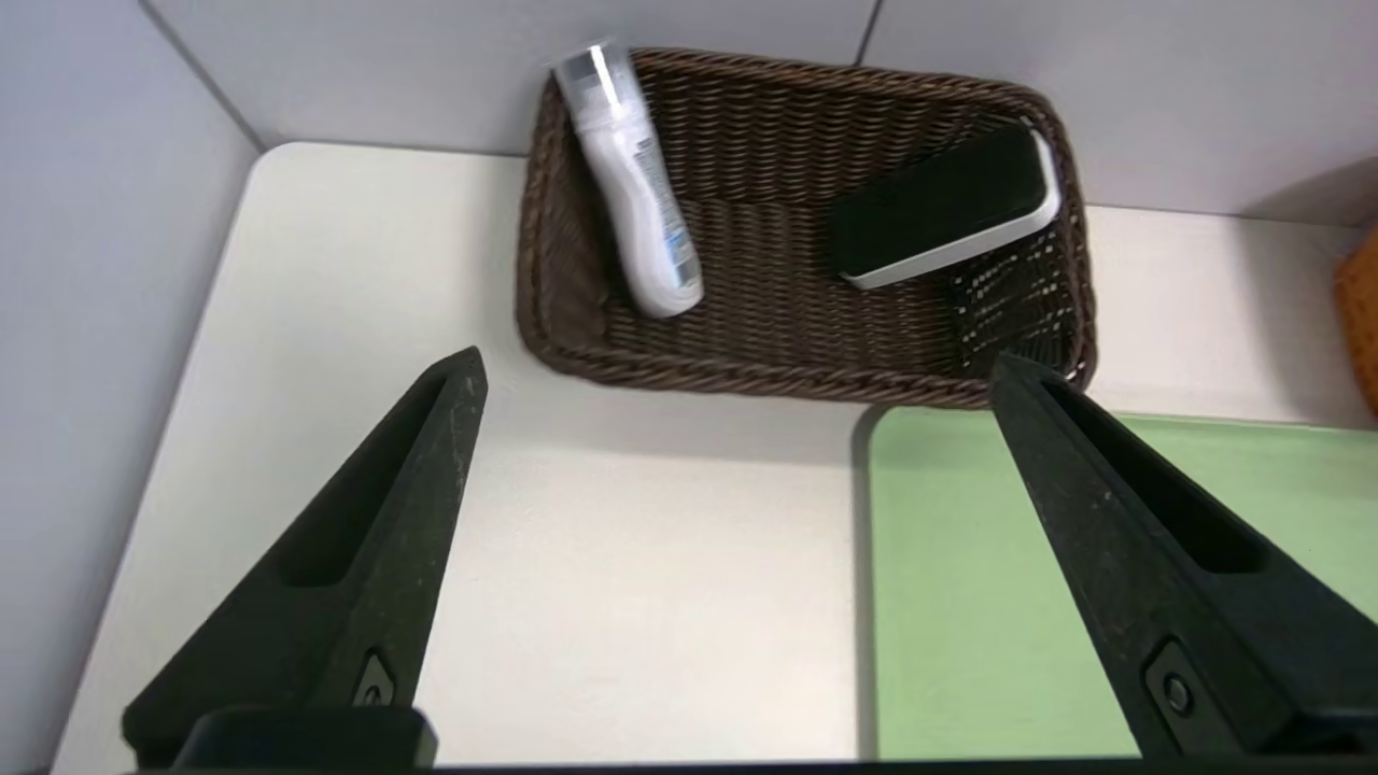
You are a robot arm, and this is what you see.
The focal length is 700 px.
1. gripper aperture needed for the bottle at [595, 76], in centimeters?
About 3.7 cm
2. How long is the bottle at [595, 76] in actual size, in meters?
About 0.150 m
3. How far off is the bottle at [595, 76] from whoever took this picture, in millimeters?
About 364 mm
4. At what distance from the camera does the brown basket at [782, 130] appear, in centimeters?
About 42.9 cm
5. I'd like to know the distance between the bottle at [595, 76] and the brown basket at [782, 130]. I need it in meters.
About 0.125 m
